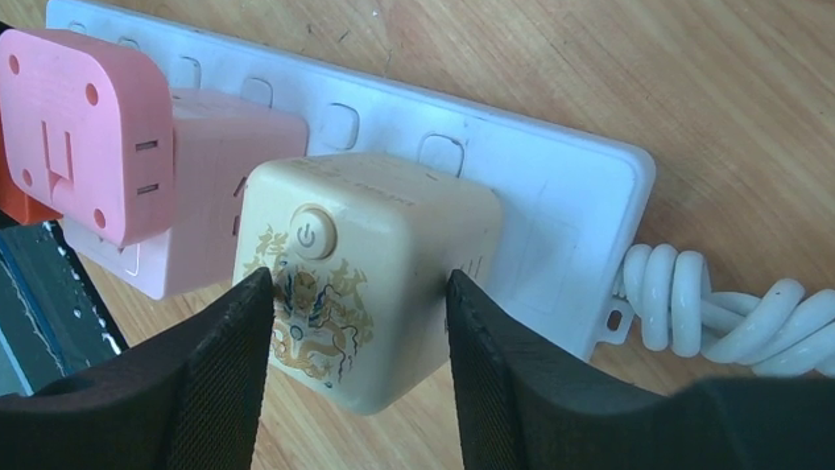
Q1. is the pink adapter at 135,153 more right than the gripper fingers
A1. No

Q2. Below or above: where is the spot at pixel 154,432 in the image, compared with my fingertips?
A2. In the image, the spot at pixel 154,432 is below the fingertips.

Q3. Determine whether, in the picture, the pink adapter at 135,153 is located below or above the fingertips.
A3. In the picture, the pink adapter at 135,153 is above the fingertips.

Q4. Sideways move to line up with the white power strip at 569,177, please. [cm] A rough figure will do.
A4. Roughly 6 cm right for the white power strip at 569,177.

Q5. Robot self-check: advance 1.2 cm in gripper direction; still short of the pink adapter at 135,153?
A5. Yes

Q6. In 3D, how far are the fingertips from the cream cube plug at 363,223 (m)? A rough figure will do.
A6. Looks like 0.03 m.

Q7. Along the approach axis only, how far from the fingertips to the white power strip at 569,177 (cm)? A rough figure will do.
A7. I'd say 3 cm.

